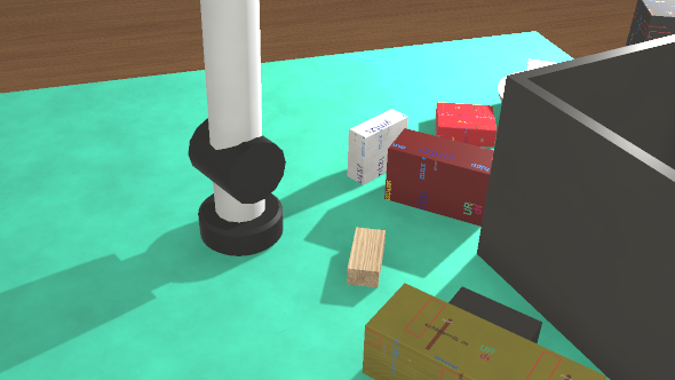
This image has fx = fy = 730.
Between the block seen at 366,258 and the point at 7,150, the one lying at greater depth is the point at 7,150.
The point at 502,206 lies at roughly 29 inches from the camera.
The z-distance from the camera to the box seen at 466,124 is 39 inches.
